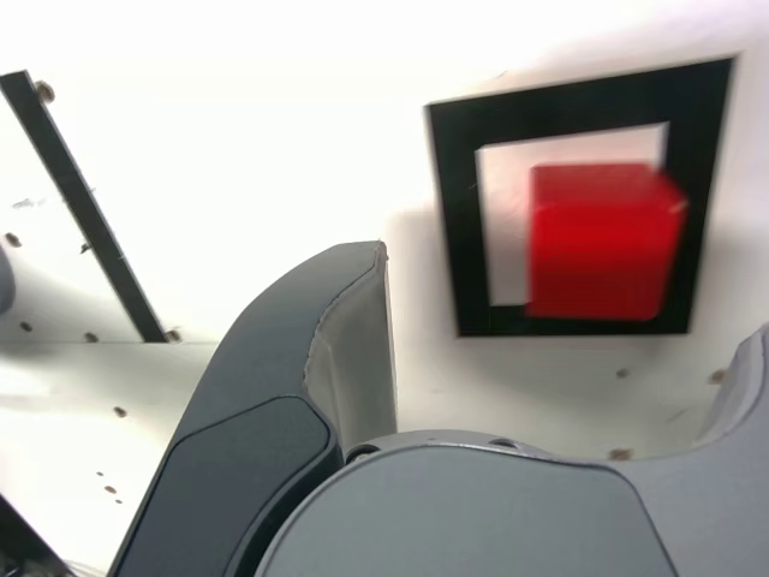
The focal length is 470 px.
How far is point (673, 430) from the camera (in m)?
0.222
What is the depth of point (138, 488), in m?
0.382
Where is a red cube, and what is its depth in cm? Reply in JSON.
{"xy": [607, 221], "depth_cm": 13.8}
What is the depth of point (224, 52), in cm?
17.9
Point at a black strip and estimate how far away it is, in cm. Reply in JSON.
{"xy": [105, 243], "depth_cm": 24.7}
